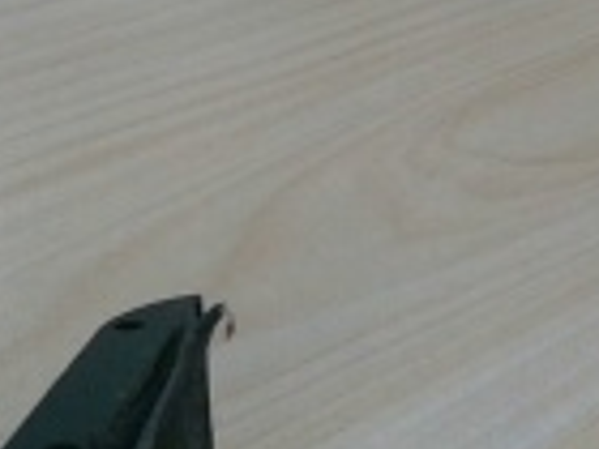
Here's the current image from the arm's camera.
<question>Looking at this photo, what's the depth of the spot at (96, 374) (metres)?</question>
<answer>Approximately 0.084 m</answer>
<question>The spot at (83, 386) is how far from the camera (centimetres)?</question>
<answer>Approximately 8.1 cm</answer>
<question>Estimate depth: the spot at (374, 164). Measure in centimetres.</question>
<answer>Approximately 20.6 cm</answer>
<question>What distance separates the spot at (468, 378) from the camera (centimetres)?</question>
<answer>Approximately 16.4 cm</answer>
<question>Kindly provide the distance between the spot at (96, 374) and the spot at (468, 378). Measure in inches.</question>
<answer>Approximately 3.7 in</answer>
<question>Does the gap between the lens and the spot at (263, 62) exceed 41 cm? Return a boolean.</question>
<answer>False</answer>
